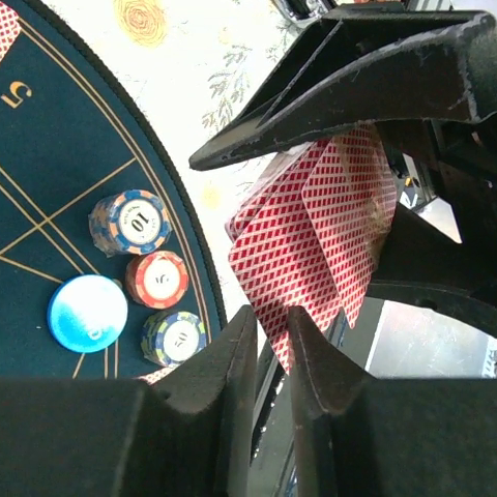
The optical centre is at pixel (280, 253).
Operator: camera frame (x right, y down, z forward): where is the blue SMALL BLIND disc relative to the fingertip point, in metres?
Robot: (-0.121, 0.017, 0.133)
